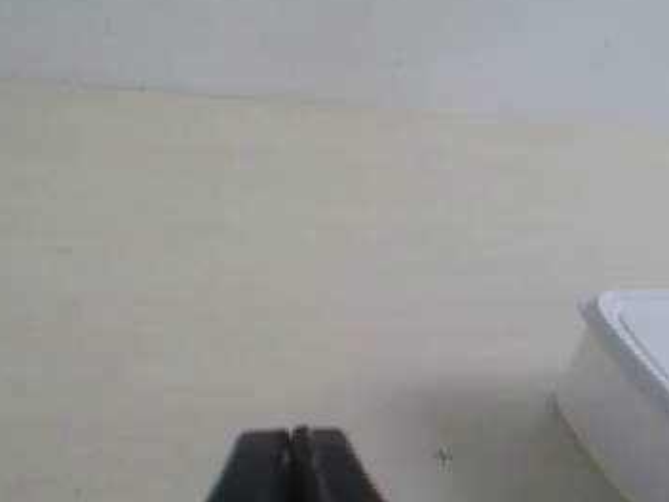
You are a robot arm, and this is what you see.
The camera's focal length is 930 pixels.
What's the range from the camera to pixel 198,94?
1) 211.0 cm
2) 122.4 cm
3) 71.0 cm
3
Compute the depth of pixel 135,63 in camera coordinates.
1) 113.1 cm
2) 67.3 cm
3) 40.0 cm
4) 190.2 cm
2
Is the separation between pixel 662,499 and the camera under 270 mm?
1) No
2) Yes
1
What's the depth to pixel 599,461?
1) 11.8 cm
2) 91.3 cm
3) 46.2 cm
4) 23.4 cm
3
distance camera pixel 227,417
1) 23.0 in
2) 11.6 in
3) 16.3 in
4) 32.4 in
3
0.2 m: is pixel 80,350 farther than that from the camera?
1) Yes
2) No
1
